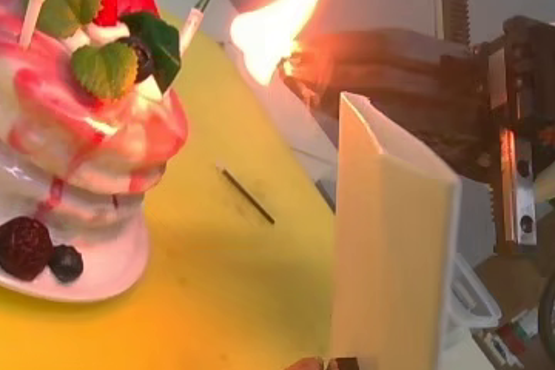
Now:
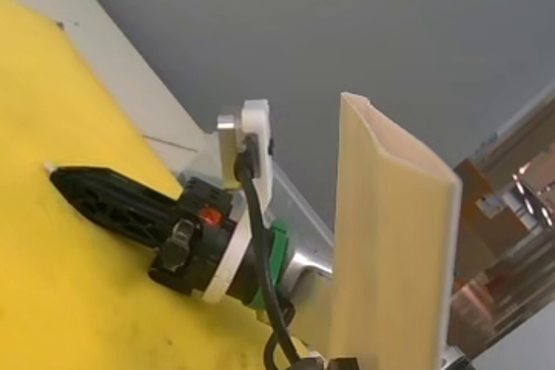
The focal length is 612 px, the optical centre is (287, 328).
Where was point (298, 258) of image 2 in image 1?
hidden
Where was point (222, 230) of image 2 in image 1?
hidden
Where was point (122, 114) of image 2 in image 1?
[272, 126]
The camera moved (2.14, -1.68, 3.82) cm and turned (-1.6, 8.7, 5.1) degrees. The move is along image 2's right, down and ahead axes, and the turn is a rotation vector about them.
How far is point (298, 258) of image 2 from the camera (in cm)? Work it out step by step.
Match in image 1: hidden, so can't triangulate
Depth ≈ 35.9 cm
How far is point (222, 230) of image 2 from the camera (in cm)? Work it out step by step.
Match in image 1: hidden, so can't triangulate
Depth ≈ 33.7 cm
